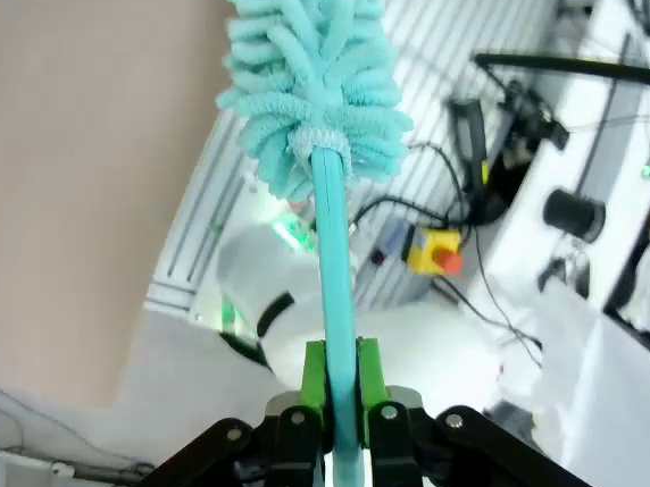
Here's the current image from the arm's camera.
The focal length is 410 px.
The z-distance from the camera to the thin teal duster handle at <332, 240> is 12.9 centimeters.
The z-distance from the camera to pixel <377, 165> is 14.9 centimeters.
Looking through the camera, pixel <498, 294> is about 69.0 centimeters away.
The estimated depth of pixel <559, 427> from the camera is 65.7 centimeters.
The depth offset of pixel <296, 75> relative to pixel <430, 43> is -45.7 centimeters.
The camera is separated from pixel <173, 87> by 35.1 centimeters.
